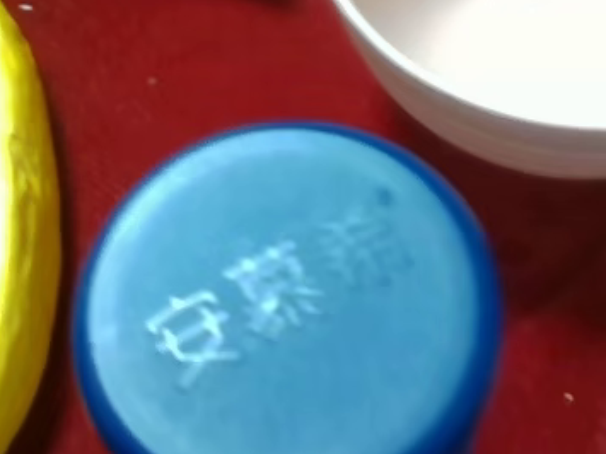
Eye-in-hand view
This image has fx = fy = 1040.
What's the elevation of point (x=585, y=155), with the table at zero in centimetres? ~5.0 cm
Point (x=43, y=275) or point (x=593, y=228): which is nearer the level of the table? point (x=593, y=228)
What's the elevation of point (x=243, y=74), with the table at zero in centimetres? ~0.0 cm
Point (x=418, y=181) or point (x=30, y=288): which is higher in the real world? point (x=418, y=181)
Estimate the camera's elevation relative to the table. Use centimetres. ~27.2 cm
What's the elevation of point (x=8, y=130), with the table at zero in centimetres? ~3.2 cm
